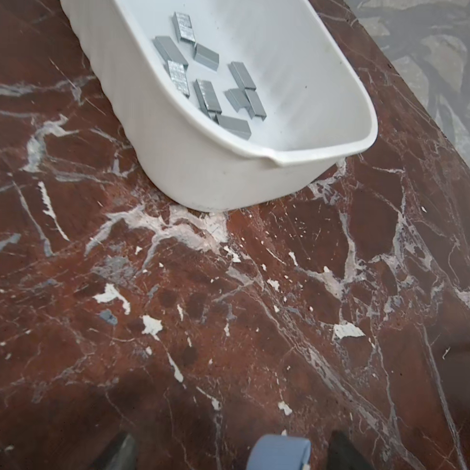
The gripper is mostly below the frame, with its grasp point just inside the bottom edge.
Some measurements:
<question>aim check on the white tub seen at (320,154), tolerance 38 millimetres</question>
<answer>No.</answer>
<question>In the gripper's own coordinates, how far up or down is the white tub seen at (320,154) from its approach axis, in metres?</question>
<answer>Up 0.062 metres.</answer>
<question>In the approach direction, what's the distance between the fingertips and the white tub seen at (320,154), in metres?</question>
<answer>0.108 metres.</answer>
